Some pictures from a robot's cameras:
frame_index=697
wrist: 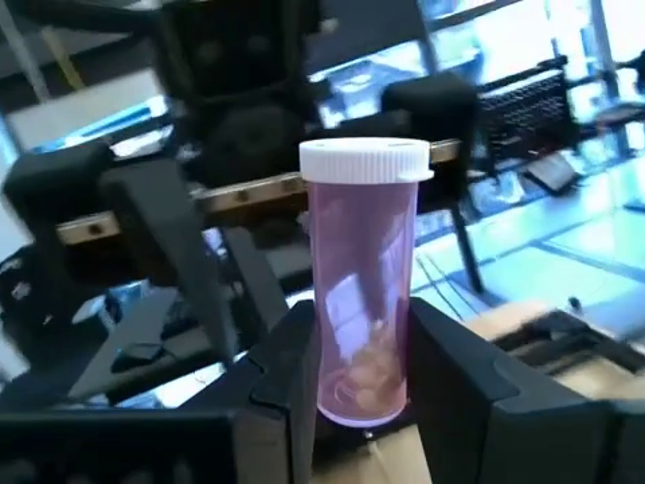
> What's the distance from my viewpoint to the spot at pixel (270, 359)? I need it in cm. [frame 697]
7.2 centimeters.
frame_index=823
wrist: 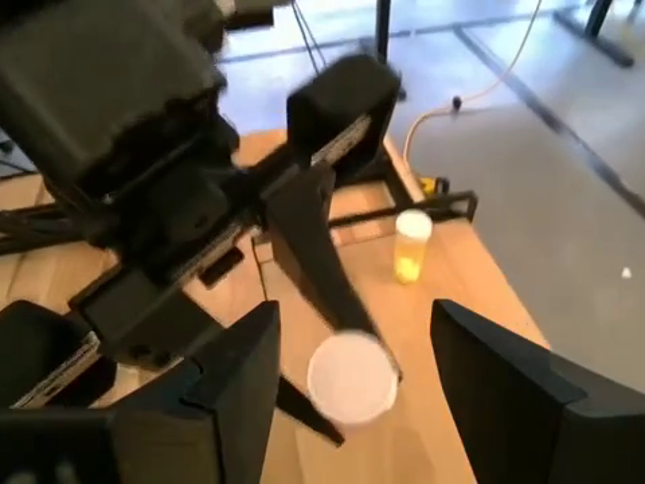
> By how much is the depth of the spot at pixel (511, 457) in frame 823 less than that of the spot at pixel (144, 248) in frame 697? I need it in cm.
8.6 centimeters.
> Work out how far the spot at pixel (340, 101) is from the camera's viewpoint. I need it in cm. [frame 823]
16.2 centimeters.
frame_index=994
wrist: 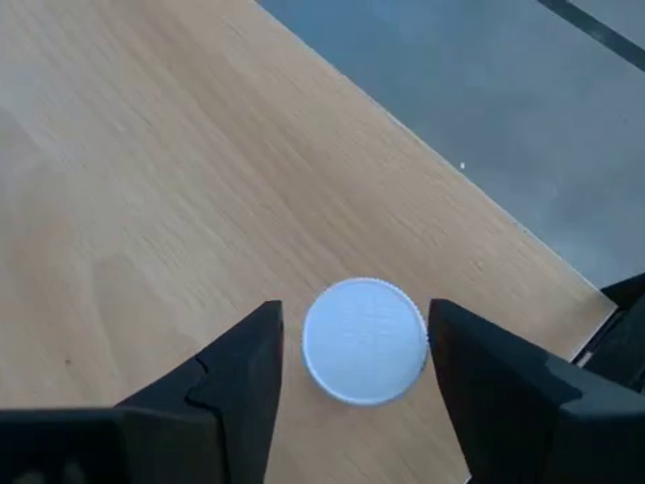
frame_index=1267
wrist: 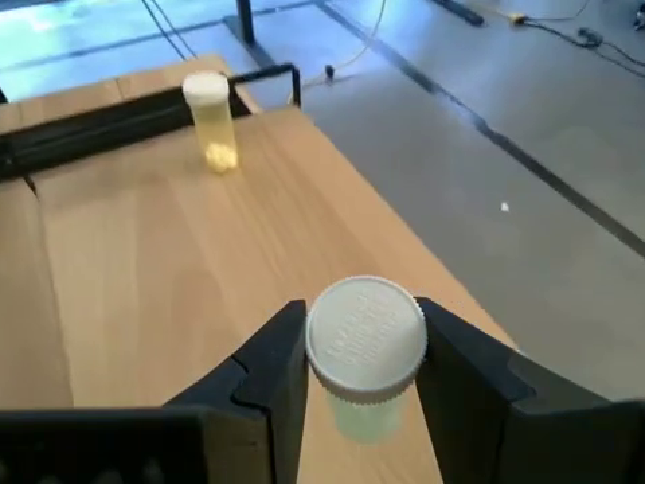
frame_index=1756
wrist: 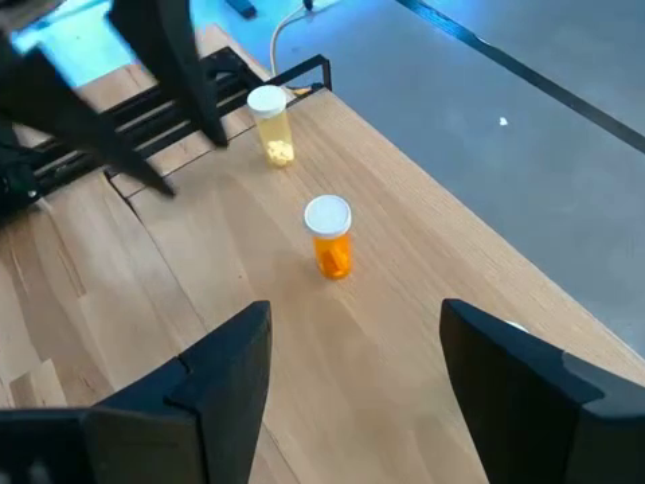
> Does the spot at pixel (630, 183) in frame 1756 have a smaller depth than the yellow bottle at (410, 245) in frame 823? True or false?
False.
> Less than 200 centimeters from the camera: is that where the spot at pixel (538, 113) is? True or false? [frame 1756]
True.
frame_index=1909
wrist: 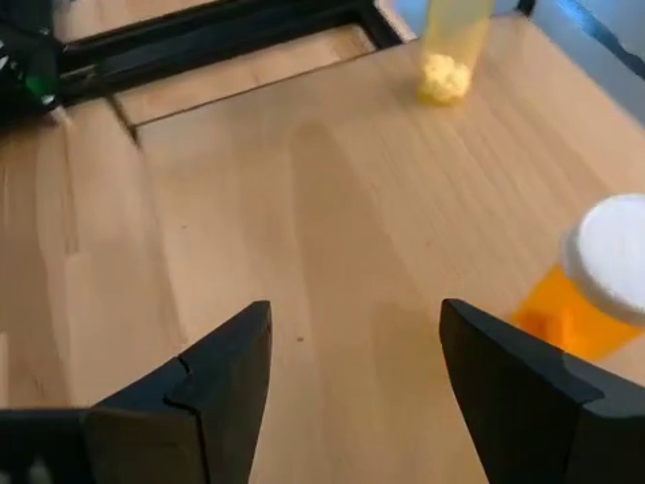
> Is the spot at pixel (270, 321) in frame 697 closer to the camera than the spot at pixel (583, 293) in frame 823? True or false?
True.
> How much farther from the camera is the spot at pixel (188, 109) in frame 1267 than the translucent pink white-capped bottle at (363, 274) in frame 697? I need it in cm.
48.9 centimeters.
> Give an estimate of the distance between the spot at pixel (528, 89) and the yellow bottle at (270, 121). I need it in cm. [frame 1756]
176.6 centimeters.
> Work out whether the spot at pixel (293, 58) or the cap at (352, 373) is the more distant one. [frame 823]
The spot at pixel (293, 58).
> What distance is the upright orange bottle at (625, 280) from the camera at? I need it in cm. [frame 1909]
8.4 centimeters.
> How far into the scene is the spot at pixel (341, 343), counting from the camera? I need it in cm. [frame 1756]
26.8 centimeters.
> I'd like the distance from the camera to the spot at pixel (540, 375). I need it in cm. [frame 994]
6.6 centimeters.
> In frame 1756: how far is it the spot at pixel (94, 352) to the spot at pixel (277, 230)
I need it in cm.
26.2 centimeters.
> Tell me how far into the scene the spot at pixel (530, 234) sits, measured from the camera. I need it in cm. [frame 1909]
15.2 centimeters.
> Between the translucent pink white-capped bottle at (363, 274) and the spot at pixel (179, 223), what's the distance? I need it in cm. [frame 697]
8.6 centimeters.
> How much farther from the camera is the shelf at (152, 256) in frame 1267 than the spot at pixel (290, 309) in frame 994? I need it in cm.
9.3 centimeters.
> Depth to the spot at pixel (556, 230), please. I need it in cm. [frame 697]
301.1 centimeters.
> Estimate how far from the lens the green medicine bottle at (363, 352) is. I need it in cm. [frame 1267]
8.5 centimeters.
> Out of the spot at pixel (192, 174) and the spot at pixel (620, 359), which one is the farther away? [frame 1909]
The spot at pixel (192, 174).
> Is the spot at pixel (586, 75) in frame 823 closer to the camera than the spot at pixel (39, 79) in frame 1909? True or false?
False.
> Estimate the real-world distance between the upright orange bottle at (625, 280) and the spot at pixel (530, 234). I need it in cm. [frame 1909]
7.0 centimeters.
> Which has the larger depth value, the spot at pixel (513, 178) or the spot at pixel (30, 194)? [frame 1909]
The spot at pixel (30, 194).
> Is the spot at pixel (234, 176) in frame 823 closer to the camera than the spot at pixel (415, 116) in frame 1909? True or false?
True.
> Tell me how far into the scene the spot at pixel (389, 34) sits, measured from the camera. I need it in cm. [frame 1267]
254.4 centimeters.
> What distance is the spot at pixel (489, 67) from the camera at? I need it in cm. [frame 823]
249.0 centimeters.
